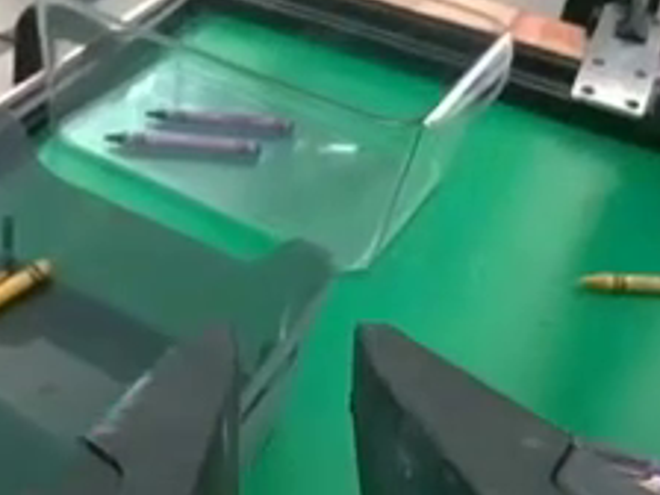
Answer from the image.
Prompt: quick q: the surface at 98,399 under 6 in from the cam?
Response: no

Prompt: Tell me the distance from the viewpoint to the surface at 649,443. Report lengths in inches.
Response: It's roughly 17.7 in from the lens.

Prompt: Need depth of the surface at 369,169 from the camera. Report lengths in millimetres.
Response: Its depth is about 470 mm.

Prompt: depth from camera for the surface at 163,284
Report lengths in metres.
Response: 0.429 m, roughly.

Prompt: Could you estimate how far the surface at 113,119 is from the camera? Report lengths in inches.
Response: 22.3 in from the camera.

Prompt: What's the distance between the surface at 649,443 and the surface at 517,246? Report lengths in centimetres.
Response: Around 14.0 cm.

